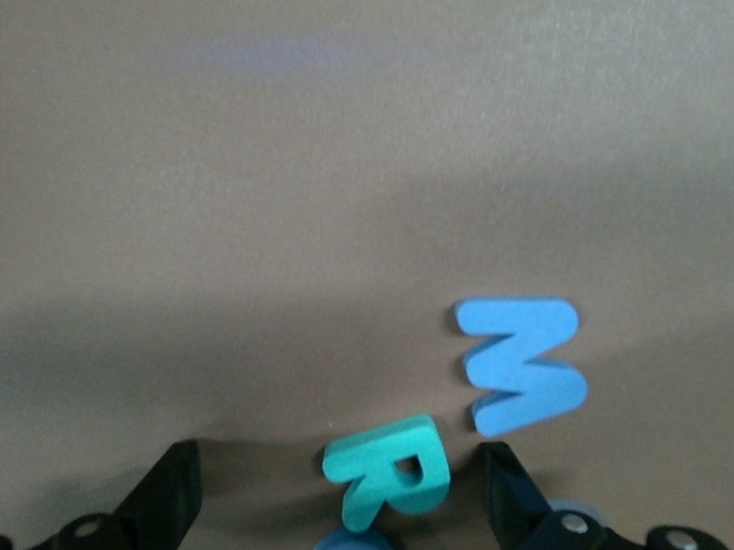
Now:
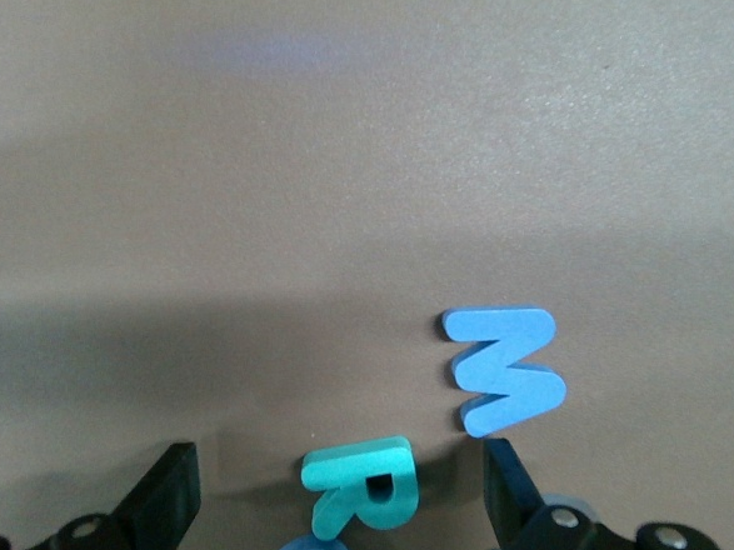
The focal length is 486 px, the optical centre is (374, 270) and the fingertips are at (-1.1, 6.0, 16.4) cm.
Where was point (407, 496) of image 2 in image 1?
[437, 477]
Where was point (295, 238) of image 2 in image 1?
[302, 232]
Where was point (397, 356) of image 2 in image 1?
[406, 349]
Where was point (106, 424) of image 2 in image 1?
[113, 431]
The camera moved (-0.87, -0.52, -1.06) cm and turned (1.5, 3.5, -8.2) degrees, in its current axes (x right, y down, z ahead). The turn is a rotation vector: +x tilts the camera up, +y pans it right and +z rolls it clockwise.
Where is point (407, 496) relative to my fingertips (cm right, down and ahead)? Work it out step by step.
Same point in image 1: (437, 477)
Lens distortion: small
Without the rotation = (437, 477) rotated by (-1.5, -3.5, 8.2) degrees = (376, 496)
Parallax in x = 376 − 407 = -31 px
Pixels from centre = 376 − 374 = 2 px
Depth = (focal length × move right − pixels from centre × move ahead) / parallax = (486 × (-0.87) − 2 × (-1.06)) / (-31) = (-422.82 − (-2.12)) / (-31) = -420.7 / (-31) = 13.6 cm
Right of the camera = (x − centre x) × depth / focal length = (407 − 374) × 13.6 / 486 = 0.9 cm
Down from the camera = (y − centre y) × depth / focal length = (496 − 270) × 13.6 / 486 = 6.3 cm
From the fingertips = (right, down, depth) − fingertips = (0.9, 6.3, 13.6) − (-1.1, 6.0, 16.4) = (2.0, 0.3, -2.8) cm
Would the fingertips close on that exact spot? maybe
